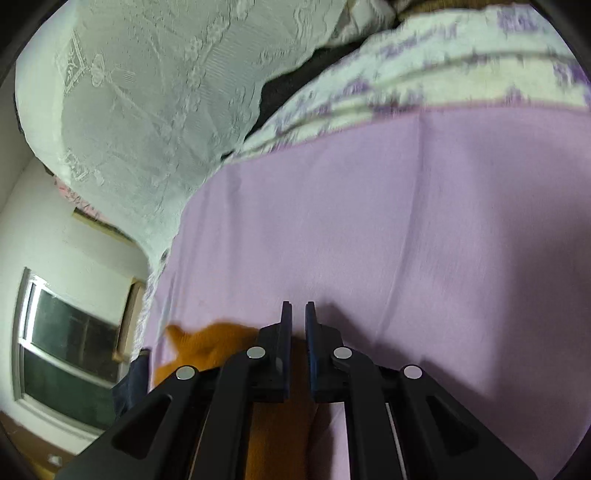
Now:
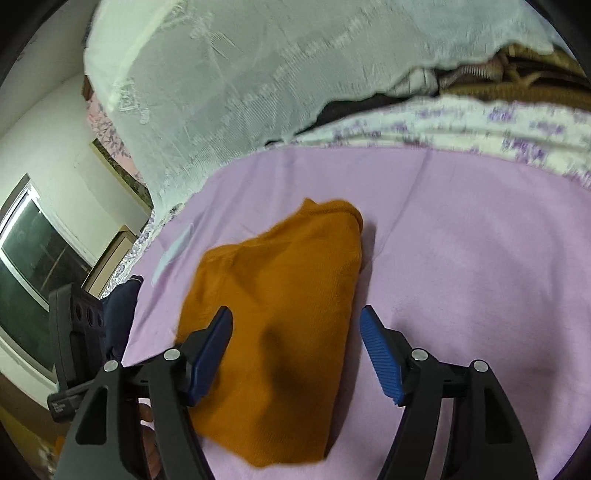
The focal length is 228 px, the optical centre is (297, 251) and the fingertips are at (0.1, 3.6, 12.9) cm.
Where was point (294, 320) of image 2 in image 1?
out of view
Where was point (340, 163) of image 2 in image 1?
[286, 176]
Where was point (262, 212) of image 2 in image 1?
[214, 274]
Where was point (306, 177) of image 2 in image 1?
[252, 209]
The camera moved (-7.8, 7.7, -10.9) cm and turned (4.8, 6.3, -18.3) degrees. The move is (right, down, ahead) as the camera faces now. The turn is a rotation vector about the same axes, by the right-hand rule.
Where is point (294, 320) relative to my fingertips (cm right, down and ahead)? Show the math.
In image 1: out of view, so can't triangulate
Estimated depth ≈ 14.6 cm
Right of the camera ≈ -0.2 cm
Down from the camera ≈ 4.6 cm
From the fingertips = (right, down, depth) - fingertips = (-0.2, 4.6, 14.6) - (0.1, 3.6, 12.9) = (-0.3, 1.0, 1.7) cm
Between the fingers? maybe
